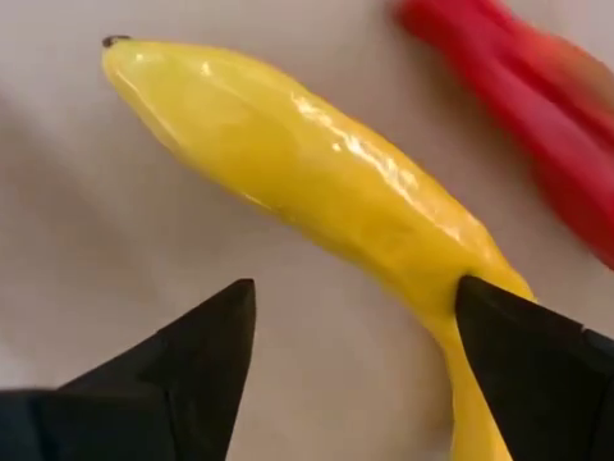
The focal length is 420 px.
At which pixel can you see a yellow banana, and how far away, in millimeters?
(322, 179), 109 millimeters

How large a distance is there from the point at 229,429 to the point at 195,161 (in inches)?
2.48

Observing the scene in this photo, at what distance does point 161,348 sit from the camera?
0.225 feet

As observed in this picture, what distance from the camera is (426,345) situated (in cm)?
15.6

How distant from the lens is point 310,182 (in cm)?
10.9

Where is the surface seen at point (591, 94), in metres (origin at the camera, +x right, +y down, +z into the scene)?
(0.080, -0.038, 0.113)

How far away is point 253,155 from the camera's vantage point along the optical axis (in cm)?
10.6

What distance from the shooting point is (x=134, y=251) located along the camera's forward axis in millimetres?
130

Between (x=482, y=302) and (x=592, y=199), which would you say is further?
(x=592, y=199)

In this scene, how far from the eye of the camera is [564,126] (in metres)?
0.113

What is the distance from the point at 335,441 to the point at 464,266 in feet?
0.303

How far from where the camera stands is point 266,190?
0.109 m

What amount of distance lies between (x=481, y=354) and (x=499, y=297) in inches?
0.53

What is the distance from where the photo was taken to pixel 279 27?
0.119 metres

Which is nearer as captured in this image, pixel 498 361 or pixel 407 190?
pixel 498 361

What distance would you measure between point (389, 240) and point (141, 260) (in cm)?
7.7

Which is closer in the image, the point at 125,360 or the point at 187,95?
the point at 125,360

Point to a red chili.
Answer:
[553, 167]

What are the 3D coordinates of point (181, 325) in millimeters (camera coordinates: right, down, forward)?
(-23, 18, 78)
